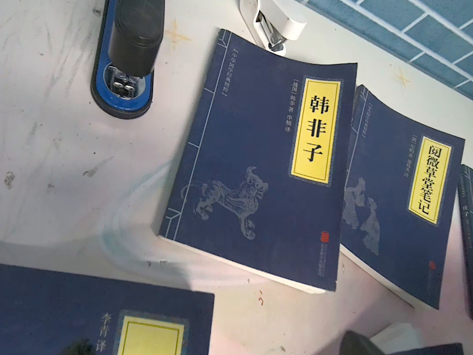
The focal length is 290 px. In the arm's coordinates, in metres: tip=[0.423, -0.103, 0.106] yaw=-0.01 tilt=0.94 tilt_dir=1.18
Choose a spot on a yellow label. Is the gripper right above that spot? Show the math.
Yellow label: pixel (434, 157)
Spot straight below the gripper: (169, 328)
Gap right in the image ≈ 0.287 m
Gap up in the image ≈ 0.141 m
Image right, in the arm's axes = (cos(yaw), sin(yaw)) = (cos(-0.01), sin(-0.01)) = (1.000, -0.010)
Image up, in the arm's axes = (-sin(yaw), cos(yaw)) = (0.010, 1.000)
Move = gap right · image right + gap up · image up = 0.287 · (1.000, -0.010) + 0.141 · (0.010, 1.000) = (0.288, 0.138) m
Goal = tip + move = (0.423, -0.103) + (0.288, 0.138) = (0.711, 0.035) m
Distance to move = √(0.288² + 0.138²) = 0.319 m
Lined up (within 0.02 m)? 0.319 ≥ 0.02, so no
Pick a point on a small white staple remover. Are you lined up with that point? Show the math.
Small white staple remover: pixel (271, 13)
Spot straight below the gripper: (169, 328)
Gap right in the image ≈ 0.083 m
Gap up in the image ≈ 0.233 m
Image right, in the arm's axes = (cos(yaw), sin(yaw)) = (cos(-0.01), sin(-0.01)) = (1.000, -0.010)
Image up, in the arm's axes = (-sin(yaw), cos(yaw)) = (0.010, 1.000)
Move = gap right · image right + gap up · image up = 0.083 · (1.000, -0.010) + 0.233 · (0.010, 1.000) = (0.085, 0.232) m
Goal = tip + move = (0.423, -0.103) + (0.085, 0.232) = (0.508, 0.129) m
Distance to move = √(0.085² + 0.232²) = 0.247 m
Lined up (within 0.02 m)? 0.247 ≥ 0.02, so no
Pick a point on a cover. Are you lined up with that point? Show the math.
Cover: pixel (254, 209)
Spot straight below the gripper: (169, 328)
Gap right in the image ≈ 0.069 m
Gap up in the image ≈ 0.068 m
Image right, in the arm's axes = (cos(yaw), sin(yaw)) = (cos(-0.01), sin(-0.01)) = (1.000, -0.010)
Image up, in the arm's axes = (-sin(yaw), cos(yaw)) = (0.010, 1.000)
Move = gap right · image right + gap up · image up = 0.069 · (1.000, -0.010) + 0.068 · (0.010, 1.000) = (0.070, 0.067) m
Goal = tip + move = (0.423, -0.103) + (0.070, 0.067) = (0.493, -0.036) m
Distance to move = √(0.070² + 0.067²) = 0.097 m
Lined up (within 0.02 m)? 0.097 ≥ 0.02, so no
